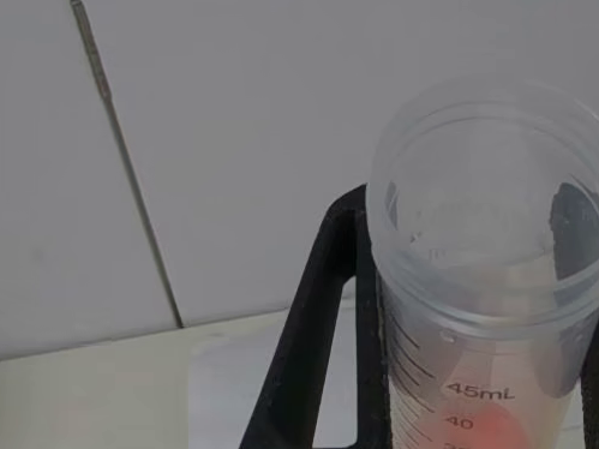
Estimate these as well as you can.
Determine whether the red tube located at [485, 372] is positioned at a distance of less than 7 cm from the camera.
No.
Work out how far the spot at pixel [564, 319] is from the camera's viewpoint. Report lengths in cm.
8.9 cm.
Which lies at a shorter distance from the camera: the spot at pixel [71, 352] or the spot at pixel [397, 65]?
The spot at pixel [397, 65].
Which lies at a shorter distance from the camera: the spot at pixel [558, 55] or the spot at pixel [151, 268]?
The spot at pixel [558, 55].
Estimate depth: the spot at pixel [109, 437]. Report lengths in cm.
41.2 cm.
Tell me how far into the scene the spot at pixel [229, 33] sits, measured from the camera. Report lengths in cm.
35.3 cm.
